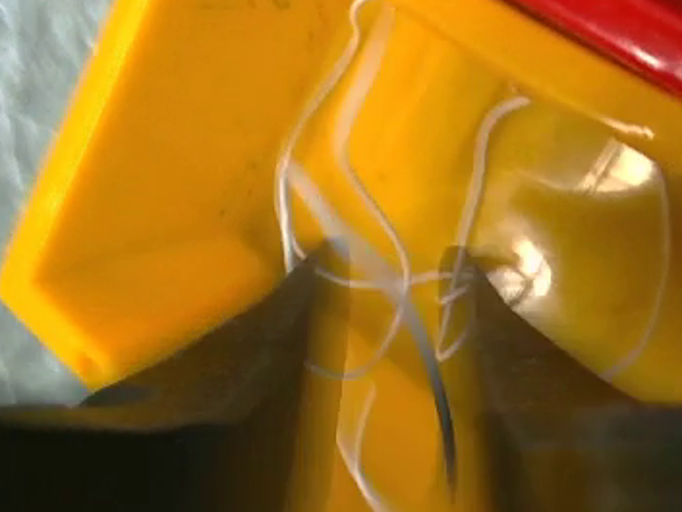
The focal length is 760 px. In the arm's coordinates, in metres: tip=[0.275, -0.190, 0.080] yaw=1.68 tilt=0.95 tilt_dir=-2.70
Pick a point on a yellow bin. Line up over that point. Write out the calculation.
Yellow bin: at (296, 85)
Where the gripper would land: (503, 234)
Gap right in the picture ≈ -0.059 m
Gap up in the picture ≈ 0.042 m
Picture right, in the arm's axes = (cos(yaw), sin(yaw)) = (cos(1.68), sin(1.68)) = (-0.109, 0.994)
Picture up, in the arm's axes = (-sin(yaw), cos(yaw)) = (-0.994, -0.109)
Move = gap right × picture right + gap up × picture up = -0.059 × (-0.109, 0.994) + 0.042 × (-0.994, -0.109) = (-0.035, -0.063) m
Target = tip + move = (0.275, -0.190) + (-0.035, -0.063) = (0.240, -0.253) m
Length of the move = √((-0.035)² + (-0.063)²) = 0.072 m
Lined up already (within 0.02 m)? 0.072 ≥ 0.02, so no
